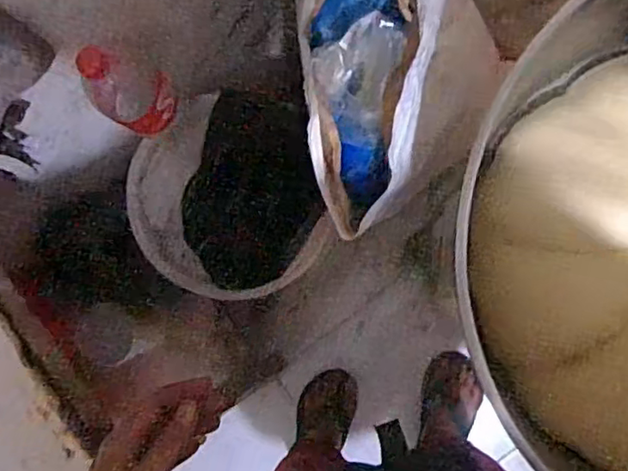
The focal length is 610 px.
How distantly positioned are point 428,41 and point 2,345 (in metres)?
0.510

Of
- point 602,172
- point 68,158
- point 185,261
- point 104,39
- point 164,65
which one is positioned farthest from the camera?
point 185,261

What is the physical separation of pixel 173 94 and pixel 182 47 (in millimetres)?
60

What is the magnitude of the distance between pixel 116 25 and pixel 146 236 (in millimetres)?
361

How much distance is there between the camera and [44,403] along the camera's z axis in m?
0.589

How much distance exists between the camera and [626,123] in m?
0.553

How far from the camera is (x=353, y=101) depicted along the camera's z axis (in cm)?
64.2

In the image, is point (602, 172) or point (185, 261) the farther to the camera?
point (185, 261)

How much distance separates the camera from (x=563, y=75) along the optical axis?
0.657m

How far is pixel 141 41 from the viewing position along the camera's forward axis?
2.334ft

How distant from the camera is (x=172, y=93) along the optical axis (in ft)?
2.569

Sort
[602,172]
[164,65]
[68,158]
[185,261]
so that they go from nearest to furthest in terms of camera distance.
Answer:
[602,172], [164,65], [68,158], [185,261]

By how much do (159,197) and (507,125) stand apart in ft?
1.727

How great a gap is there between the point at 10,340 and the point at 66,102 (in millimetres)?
349

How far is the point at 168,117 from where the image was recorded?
0.783m

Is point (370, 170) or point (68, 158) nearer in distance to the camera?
point (370, 170)

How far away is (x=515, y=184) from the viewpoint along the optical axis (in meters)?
0.639

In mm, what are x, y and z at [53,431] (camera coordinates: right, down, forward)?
(-255, 193, 589)

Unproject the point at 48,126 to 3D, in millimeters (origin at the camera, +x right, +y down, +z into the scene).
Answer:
(-345, -141, 790)

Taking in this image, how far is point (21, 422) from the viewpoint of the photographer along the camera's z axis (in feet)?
1.944

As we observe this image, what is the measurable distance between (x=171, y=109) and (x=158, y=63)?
0.207 feet

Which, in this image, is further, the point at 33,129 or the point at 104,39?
the point at 33,129

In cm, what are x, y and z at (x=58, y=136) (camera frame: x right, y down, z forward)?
(-34.0, -13.1, 80.8)
